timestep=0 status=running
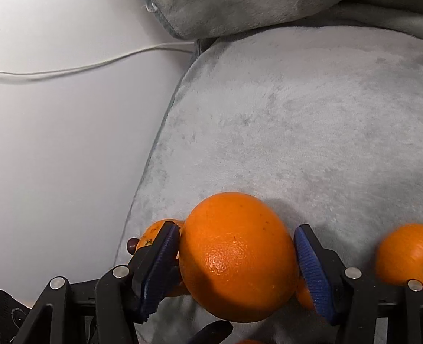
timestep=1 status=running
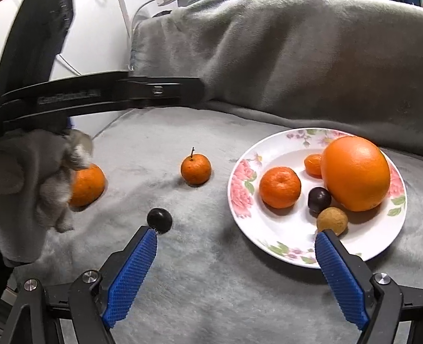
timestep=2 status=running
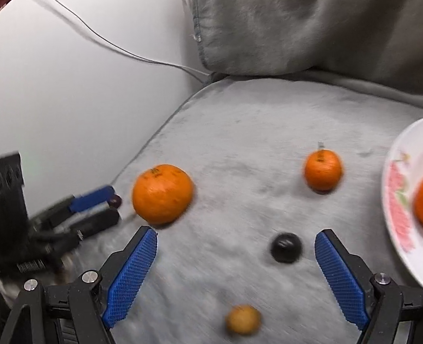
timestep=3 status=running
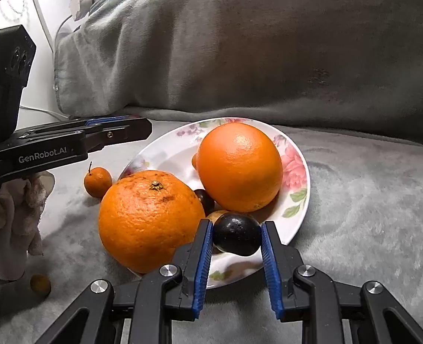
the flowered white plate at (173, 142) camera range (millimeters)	246
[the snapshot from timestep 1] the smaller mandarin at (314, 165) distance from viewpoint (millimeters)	226
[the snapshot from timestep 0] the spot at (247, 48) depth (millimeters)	217
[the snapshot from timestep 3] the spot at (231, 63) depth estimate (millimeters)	233
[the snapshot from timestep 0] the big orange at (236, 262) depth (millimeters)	92
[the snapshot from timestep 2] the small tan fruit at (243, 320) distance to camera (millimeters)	134
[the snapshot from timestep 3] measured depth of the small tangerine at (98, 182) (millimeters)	243
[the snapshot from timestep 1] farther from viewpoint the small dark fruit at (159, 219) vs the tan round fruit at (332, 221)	small dark fruit
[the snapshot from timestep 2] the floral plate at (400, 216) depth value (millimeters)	117
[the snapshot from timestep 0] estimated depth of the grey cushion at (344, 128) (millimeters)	127
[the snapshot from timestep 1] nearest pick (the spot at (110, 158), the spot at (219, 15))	spot at (219, 15)
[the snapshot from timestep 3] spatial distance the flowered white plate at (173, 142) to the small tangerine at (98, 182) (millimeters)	100
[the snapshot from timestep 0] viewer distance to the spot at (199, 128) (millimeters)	245
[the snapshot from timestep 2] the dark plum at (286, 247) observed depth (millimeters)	158
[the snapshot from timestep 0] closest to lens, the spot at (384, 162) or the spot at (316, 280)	spot at (316, 280)
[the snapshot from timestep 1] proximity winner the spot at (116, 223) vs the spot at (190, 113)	spot at (116, 223)
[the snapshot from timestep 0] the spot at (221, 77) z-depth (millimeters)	237
